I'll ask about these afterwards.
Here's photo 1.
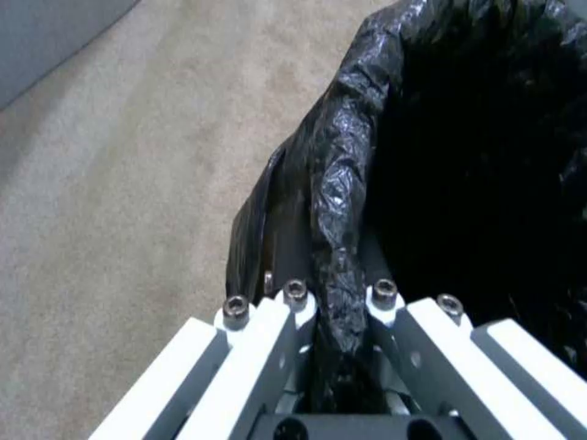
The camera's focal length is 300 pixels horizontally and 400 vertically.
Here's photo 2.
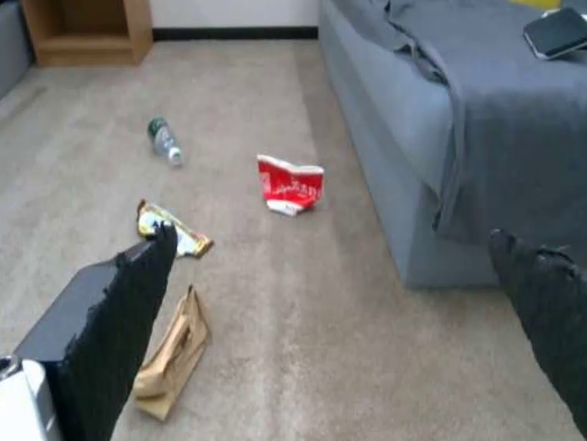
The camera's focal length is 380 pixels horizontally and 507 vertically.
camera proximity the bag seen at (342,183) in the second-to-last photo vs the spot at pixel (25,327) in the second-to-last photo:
The bag seen at (342,183) in the second-to-last photo
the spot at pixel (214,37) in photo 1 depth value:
764 mm
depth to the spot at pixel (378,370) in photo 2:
584 mm
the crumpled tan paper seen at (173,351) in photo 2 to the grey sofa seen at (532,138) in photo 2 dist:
548 mm
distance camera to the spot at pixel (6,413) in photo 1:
345 mm
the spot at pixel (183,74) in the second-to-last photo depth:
675 mm
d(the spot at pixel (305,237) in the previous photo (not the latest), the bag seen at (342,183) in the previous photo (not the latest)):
21 mm
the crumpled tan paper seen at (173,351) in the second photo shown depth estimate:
525 mm
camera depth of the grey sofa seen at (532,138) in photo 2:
515 mm
